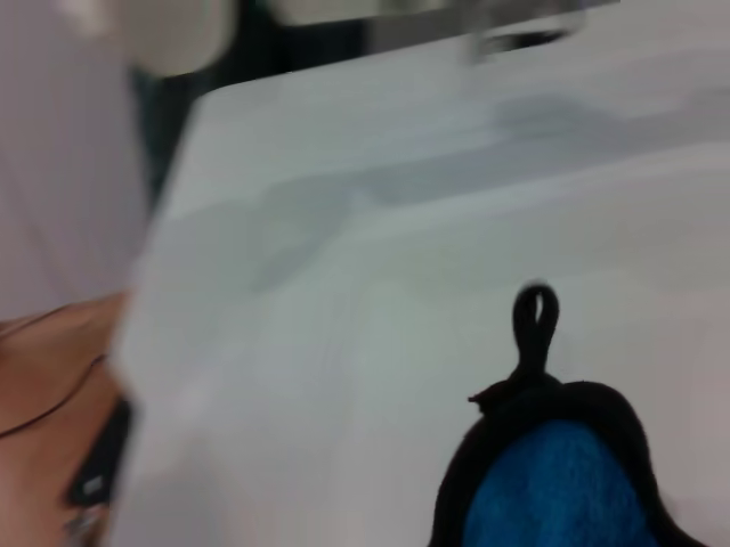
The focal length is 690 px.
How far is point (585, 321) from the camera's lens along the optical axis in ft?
0.988

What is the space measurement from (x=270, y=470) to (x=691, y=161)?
0.287 meters

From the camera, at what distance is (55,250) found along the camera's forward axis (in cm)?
114.7

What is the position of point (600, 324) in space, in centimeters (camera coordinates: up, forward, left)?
(-2.1, 29.8, -9.8)

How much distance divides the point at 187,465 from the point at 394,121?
12.78 inches

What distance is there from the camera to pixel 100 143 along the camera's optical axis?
1.076 meters

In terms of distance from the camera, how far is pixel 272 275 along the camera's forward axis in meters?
0.380

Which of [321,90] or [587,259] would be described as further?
[321,90]

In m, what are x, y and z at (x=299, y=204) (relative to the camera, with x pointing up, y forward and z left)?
(0.045, 0.442, 0.047)

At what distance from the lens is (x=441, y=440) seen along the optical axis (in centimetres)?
26.3

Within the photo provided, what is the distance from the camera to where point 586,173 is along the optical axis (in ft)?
1.322

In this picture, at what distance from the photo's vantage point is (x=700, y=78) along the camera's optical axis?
18.81 inches

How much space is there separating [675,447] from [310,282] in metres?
0.195

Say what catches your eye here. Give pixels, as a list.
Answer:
- rag [559, 483]

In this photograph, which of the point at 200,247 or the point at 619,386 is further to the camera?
the point at 200,247

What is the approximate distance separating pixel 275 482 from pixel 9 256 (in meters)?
1.038

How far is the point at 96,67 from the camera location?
1014mm

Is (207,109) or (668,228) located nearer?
(668,228)
